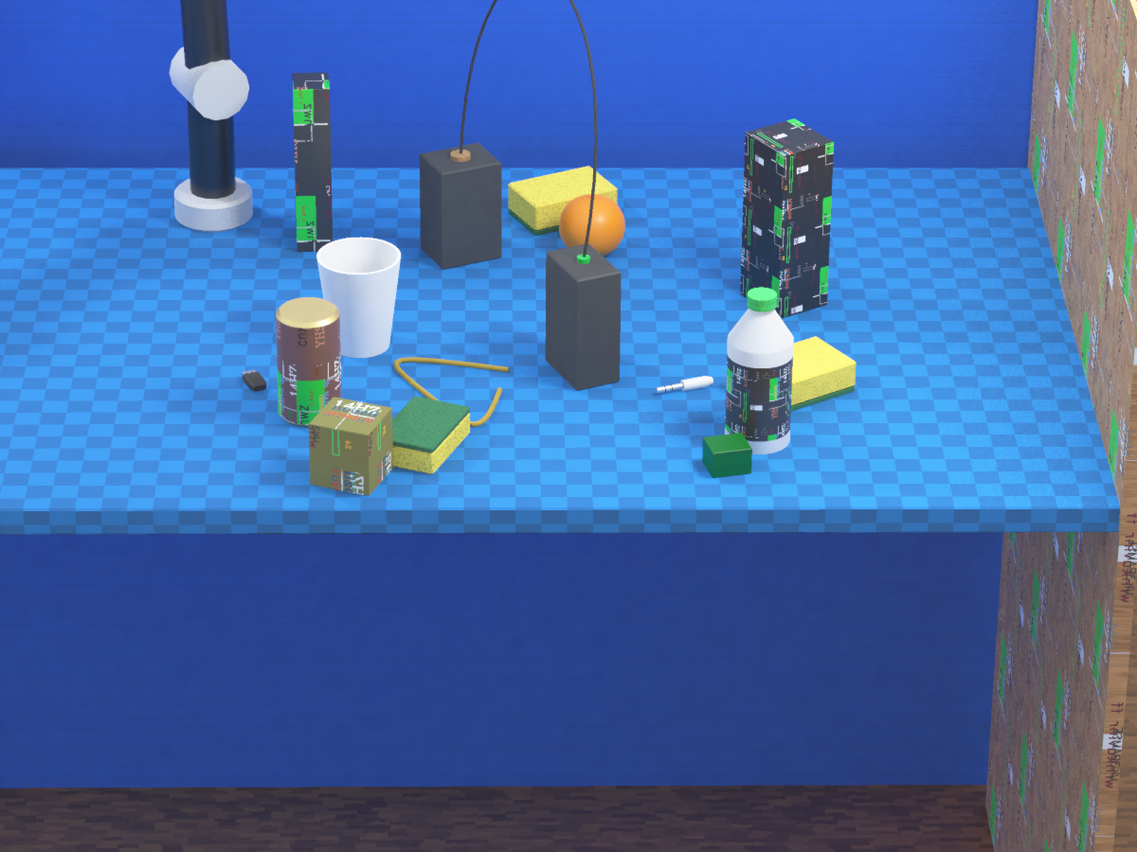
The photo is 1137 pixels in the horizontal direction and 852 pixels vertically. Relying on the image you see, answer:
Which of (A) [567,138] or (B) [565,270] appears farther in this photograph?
(A) [567,138]

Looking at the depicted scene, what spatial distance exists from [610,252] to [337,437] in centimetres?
60.1

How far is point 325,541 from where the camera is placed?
5.260 metres

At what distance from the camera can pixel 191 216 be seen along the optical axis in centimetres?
479.0

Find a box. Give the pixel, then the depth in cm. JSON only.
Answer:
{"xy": [351, 446], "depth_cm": 424.6}

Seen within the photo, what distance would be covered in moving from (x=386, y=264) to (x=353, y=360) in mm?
109

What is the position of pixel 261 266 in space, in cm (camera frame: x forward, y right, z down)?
(472.2, -34.3, -17.8)

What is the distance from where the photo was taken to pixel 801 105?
4989mm

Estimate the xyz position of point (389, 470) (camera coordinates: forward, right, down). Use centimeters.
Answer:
(431.1, -18.2, 4.6)

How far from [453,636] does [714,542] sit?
353mm

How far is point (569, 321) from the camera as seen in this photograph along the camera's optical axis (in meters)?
4.444

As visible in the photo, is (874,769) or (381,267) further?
(874,769)

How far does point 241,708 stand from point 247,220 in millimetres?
818

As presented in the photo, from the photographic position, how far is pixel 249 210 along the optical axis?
4.814 meters

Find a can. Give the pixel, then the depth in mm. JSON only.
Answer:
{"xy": [307, 358], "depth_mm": 4350}

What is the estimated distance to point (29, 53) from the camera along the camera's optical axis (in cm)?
493.9

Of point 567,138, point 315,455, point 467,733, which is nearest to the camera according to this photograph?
point 315,455

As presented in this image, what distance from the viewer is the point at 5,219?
4.824 metres

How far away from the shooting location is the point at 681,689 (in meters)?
5.373
